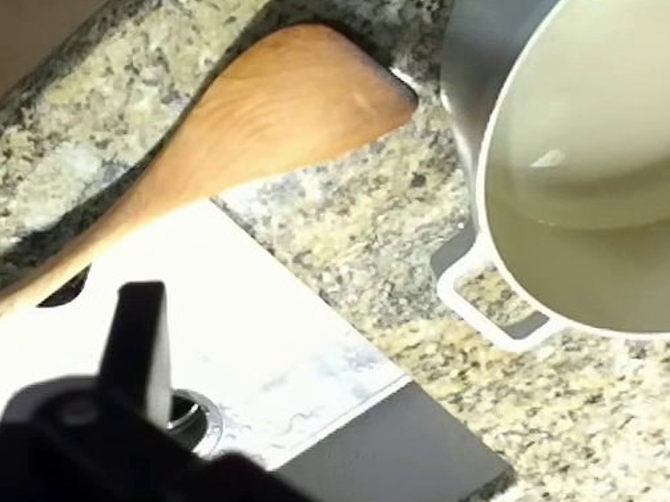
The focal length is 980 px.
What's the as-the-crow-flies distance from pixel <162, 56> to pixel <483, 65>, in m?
Looks like 0.161 meters.
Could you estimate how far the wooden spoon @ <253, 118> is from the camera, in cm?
Looks like 51.0 centimeters.
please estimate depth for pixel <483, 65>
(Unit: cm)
Depth: 44.1 centimeters.
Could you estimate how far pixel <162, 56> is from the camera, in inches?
Maybe 19.2 inches.
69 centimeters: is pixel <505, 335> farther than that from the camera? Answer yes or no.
no
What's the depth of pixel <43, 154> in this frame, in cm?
It's about 50.6 centimeters away.
